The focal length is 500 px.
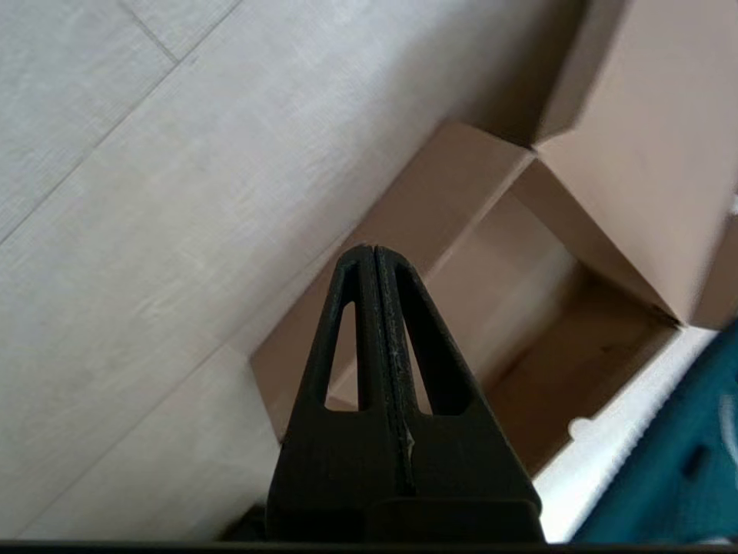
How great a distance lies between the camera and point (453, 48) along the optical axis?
441mm

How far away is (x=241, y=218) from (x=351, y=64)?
158mm

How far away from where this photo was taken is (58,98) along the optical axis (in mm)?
337

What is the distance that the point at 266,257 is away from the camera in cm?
45.6

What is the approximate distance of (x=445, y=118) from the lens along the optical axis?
46.5cm

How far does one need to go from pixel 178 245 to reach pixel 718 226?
0.554 meters

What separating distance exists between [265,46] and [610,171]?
292mm

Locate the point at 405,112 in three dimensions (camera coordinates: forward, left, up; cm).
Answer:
(44.8, -3.1, 14.6)

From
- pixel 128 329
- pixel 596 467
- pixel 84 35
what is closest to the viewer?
pixel 84 35

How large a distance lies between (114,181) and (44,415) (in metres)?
0.234

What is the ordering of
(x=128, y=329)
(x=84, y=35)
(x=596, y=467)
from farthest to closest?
(x=596, y=467) > (x=128, y=329) > (x=84, y=35)

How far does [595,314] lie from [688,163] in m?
0.196

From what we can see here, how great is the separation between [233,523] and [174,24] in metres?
0.545

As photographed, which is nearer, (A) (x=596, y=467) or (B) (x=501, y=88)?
(B) (x=501, y=88)

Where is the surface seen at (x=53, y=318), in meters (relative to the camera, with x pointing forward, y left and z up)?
(0.401, 0.268, -0.035)

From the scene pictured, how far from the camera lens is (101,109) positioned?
1.151 feet

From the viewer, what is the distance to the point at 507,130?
1.633ft

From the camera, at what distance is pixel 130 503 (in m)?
0.520

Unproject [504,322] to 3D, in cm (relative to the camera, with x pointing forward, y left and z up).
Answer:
(61.4, -16.1, -5.5)

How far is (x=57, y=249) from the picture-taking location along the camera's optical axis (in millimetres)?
379

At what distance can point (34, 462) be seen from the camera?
1.485ft

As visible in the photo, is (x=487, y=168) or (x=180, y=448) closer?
(x=487, y=168)

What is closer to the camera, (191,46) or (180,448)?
(191,46)
